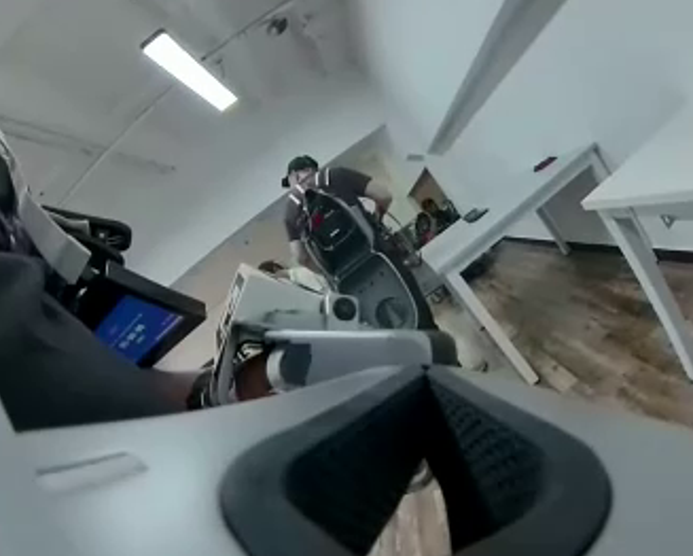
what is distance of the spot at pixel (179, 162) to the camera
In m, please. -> 3.98
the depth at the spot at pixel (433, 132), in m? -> 2.72
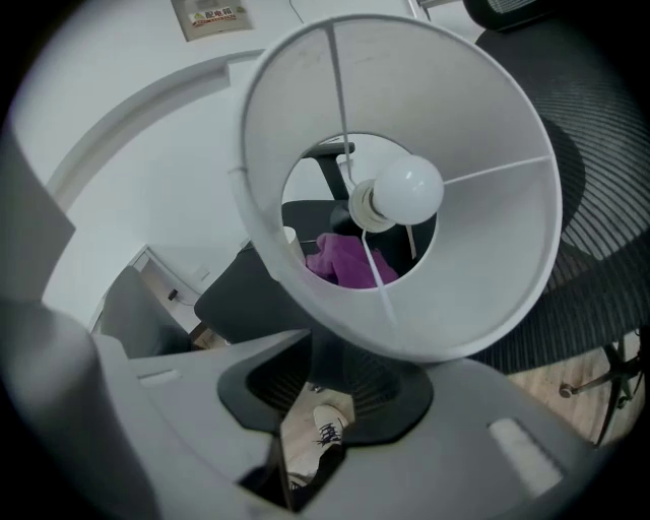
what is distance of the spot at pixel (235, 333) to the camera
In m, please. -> 0.27
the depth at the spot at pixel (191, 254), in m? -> 0.79
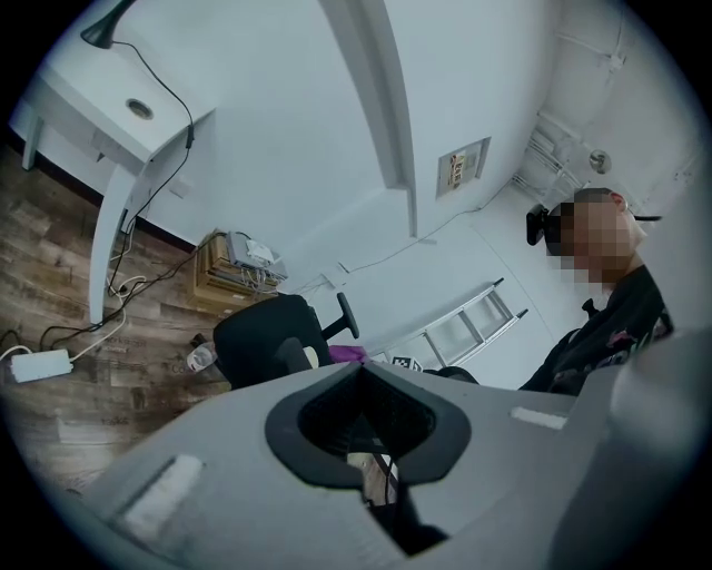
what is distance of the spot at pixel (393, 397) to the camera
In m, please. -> 0.07
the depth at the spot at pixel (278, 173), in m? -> 0.72
